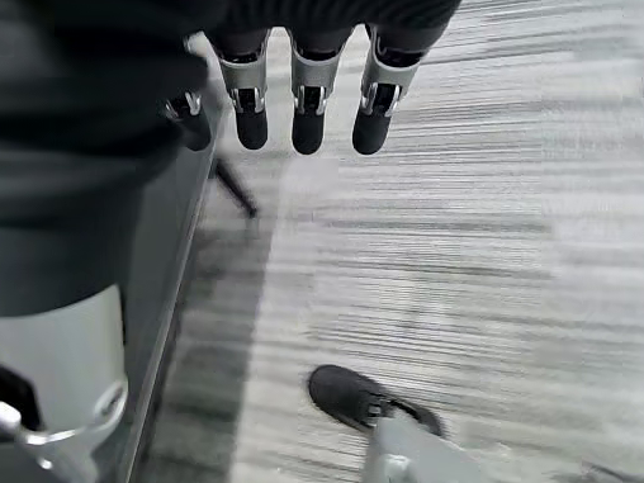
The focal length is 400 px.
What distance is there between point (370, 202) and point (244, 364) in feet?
1.184

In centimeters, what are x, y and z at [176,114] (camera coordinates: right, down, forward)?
(-5.1, -4.5, 13.6)

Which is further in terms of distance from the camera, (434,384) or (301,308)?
(301,308)

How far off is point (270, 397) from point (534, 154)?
0.595 meters

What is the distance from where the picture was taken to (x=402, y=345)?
63.7cm

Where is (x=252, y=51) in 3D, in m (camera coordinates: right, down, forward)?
(-0.023, -0.062, 0.129)

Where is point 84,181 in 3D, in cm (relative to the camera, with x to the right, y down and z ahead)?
(-3.5, -0.9, 5.6)

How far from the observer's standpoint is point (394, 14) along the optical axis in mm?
78

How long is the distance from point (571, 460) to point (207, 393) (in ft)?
1.714

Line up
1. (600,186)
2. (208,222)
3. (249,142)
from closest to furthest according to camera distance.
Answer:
(249,142), (600,186), (208,222)

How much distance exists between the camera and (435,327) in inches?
25.17

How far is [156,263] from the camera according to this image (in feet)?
1.361

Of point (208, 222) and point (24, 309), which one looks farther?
point (208, 222)

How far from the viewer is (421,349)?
63.1 centimetres

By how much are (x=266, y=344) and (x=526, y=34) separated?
2.474 feet

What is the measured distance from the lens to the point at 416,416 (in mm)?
576

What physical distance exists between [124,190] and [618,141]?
0.826 m

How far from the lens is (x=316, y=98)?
0.160 meters

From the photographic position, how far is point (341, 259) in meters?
0.703

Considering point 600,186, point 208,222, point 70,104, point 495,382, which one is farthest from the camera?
point 208,222

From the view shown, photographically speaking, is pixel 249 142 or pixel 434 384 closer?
pixel 249 142

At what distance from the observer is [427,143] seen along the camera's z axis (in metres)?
0.757
